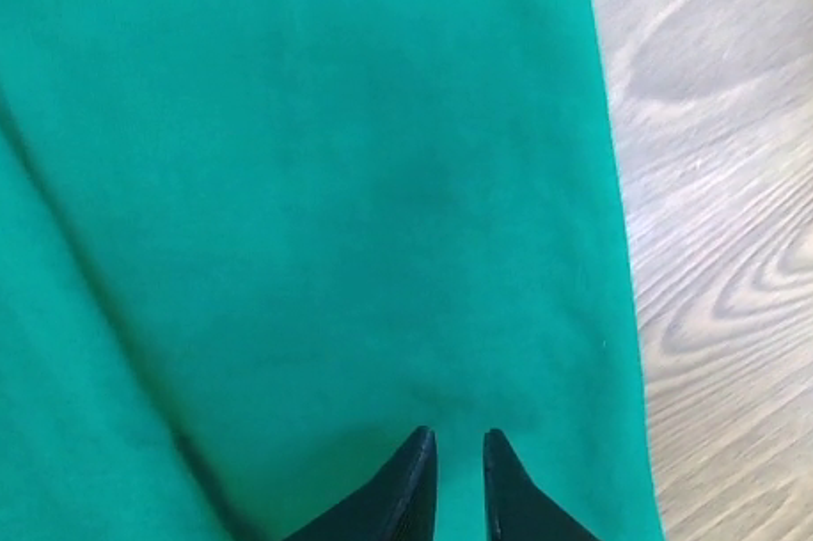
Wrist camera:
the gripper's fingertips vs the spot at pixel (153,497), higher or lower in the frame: Higher.
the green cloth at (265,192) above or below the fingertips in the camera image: Above.
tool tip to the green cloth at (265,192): 0.066 m.
